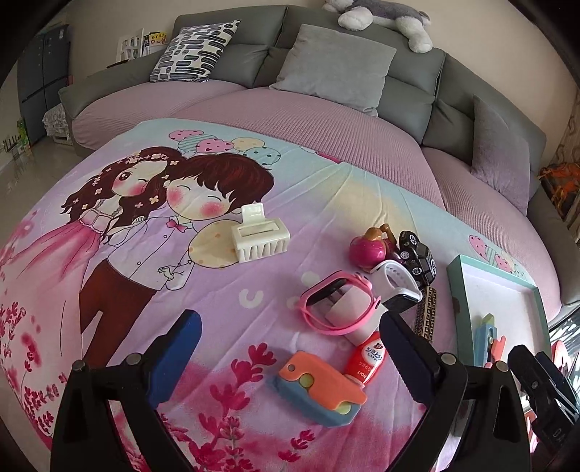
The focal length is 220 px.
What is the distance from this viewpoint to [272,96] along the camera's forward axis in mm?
588

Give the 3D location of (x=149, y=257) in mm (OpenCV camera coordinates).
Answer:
(-143, 7, 196)

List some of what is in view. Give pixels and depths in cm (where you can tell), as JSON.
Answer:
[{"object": "white watch", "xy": [394, 283]}, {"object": "small red-and-white tube", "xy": [362, 359], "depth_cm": 16.0}, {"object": "black toy car", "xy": [418, 257], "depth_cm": 21.0}, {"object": "pink watch", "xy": [336, 305], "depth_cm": 18.1}]

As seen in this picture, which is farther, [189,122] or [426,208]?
[189,122]

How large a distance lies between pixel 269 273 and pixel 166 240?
116 mm

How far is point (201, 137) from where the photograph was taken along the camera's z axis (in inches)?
13.58

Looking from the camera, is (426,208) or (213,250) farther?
(426,208)

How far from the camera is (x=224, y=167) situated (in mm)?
293

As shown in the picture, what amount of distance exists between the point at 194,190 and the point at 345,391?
26.9cm

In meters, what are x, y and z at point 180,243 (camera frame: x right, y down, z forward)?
(-0.114, -0.007, 0.214)

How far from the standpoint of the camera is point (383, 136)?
53.3 cm

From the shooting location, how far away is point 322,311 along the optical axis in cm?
19.9

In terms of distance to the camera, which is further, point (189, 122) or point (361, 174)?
point (189, 122)

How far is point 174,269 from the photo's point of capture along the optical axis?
0.638ft

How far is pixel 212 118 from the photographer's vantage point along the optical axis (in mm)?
442

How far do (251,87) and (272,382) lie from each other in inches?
43.80

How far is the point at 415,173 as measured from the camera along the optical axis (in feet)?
1.450

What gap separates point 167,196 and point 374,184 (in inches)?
12.37
